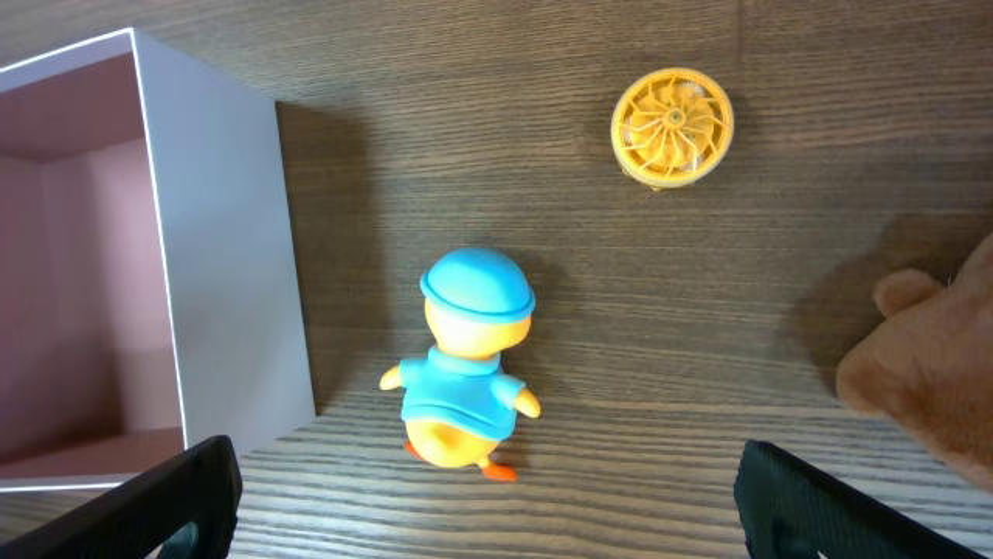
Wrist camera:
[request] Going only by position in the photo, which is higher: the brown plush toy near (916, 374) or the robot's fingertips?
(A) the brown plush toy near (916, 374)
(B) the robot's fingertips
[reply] (A) the brown plush toy near (916, 374)
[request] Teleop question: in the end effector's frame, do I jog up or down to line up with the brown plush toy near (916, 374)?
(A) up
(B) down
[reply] (B) down
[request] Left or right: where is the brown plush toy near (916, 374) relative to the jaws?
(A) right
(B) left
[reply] (A) right
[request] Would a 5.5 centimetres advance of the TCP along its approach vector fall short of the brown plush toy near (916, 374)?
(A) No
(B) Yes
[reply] (B) Yes
